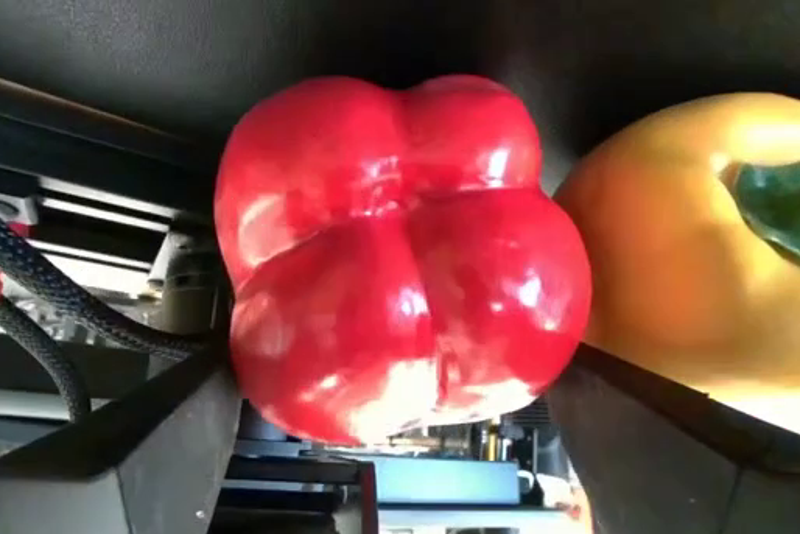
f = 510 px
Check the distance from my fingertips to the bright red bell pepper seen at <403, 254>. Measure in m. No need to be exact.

0.04 metres.

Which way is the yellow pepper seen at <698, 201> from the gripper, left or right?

Right.

